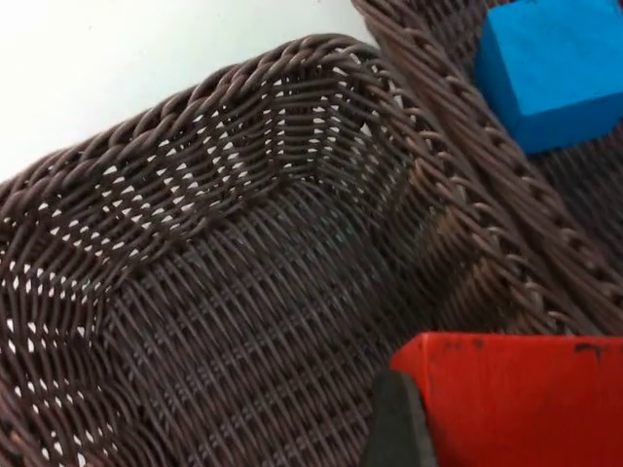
The camera sees the spot at pixel <320, 335> at a depth of 25.6 cm.
Between the spot at pixel <397, 120> and the spot at pixel <285, 229>, the one that comes first in depth is the spot at pixel <397, 120>.
Relative to the spot at pixel <447, 423>, the spot at pixel <242, 113> is further back by 13.6 cm.
Measured from the camera, the spot at pixel <98, 398> is 24.0 cm away.
The picture puts the spot at pixel <286, 406> at a depth of 24.7 cm.
